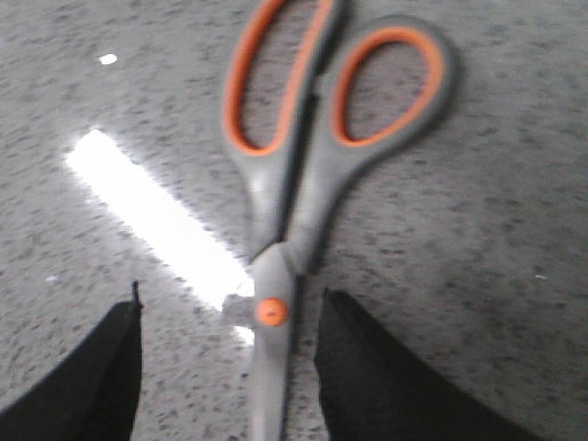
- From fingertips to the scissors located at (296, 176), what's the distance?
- 3.4 inches
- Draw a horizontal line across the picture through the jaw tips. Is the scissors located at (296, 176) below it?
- no
